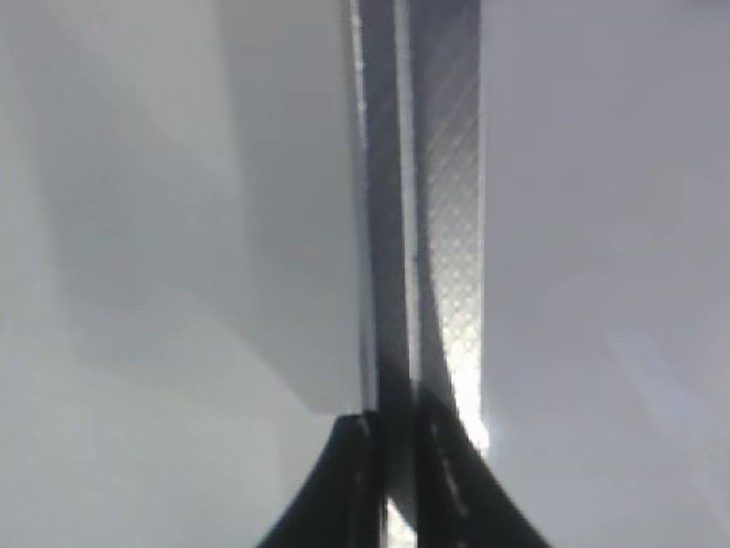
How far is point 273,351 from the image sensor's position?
123 mm

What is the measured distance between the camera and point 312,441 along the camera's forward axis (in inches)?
5.21

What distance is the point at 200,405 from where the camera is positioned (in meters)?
0.127

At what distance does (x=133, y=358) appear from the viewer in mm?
122

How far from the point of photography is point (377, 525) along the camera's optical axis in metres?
0.087

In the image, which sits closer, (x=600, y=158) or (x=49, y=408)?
(x=600, y=158)

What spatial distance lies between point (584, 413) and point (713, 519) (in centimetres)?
3.9

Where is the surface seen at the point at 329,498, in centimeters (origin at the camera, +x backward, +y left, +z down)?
(-9.0, 0.4, 2.6)

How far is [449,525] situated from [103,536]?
0.078 meters

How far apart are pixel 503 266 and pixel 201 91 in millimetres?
49

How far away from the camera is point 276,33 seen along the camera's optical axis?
3.97 inches

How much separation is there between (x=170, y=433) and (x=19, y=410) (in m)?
0.024

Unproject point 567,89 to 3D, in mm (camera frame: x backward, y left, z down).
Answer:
(-100, -27, -24)

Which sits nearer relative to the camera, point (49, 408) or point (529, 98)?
point (529, 98)

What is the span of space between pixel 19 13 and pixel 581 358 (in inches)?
3.65

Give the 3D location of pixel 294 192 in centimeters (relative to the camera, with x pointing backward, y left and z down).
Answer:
(-10.9, 1.0, -1.2)

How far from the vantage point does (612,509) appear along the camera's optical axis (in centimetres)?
13.6

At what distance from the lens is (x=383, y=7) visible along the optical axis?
9.4 cm

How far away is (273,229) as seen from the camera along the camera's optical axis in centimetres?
11.3

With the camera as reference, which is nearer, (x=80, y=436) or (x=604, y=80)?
(x=604, y=80)

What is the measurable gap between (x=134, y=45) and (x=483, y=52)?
45mm
